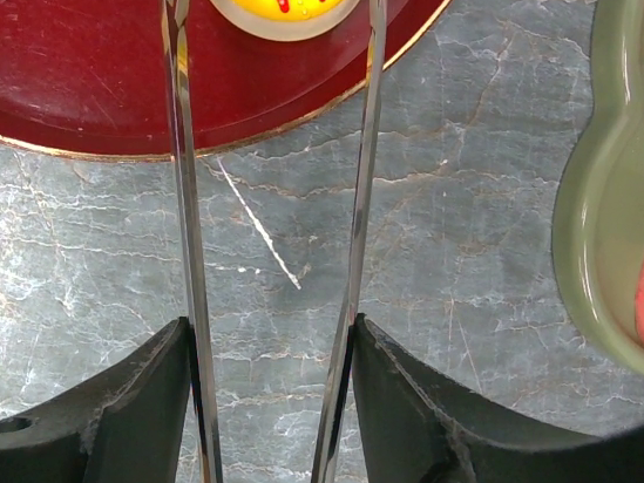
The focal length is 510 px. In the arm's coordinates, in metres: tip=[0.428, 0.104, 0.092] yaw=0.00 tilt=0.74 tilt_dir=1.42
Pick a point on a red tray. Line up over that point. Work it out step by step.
Red tray: pixel (28, 65)
Spot straight below the gripper: (248, 282)
Offset right in the image ≈ -0.086 m
Offset up in the image ≈ 0.089 m
Image right, in the arm's axes = (cos(yaw), sin(yaw)) = (cos(0.00), sin(0.00)) = (1.000, 0.000)
Image up, in the arm's axes = (-sin(yaw), cos(yaw)) = (0.000, 1.000)
Move = offset right × image right + offset up × image up = -0.086 × (1.000, 0.000) + 0.089 × (0.000, 1.000) = (-0.086, 0.089) m
Goal = tip + move = (0.428, 0.104) + (-0.086, 0.089) = (0.342, 0.193) m
Distance to move = √((-0.086)² + 0.089²) = 0.124 m
Lined up before moving (within 0.02 m)? 0.124 ≥ 0.02, so no
